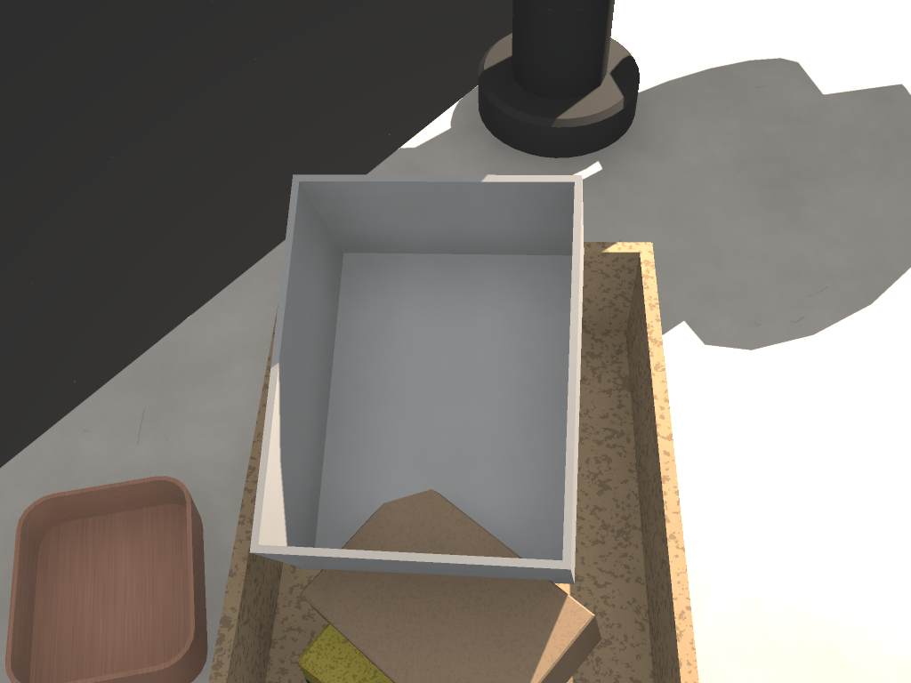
For this image, determine the depth of the bin near <426, 368>. I need it in cm. Reply in plain English. It's about 50.7 centimetres away.
Tell me how far into the scene point <366, 464> sits, measured from the camera. I need it in cm. Reply in plain English. Roughly 49.7 centimetres from the viewpoint.
quick q: point <813, 677> under 20 centimetres from the cam? (yes/no) No.
